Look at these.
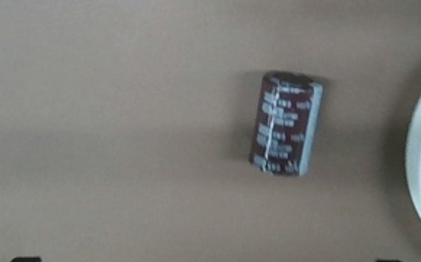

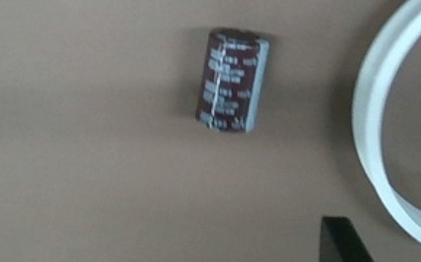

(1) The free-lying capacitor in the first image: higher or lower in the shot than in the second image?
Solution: lower
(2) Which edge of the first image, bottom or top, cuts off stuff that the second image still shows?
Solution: bottom
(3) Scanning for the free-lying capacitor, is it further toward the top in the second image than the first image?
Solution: yes
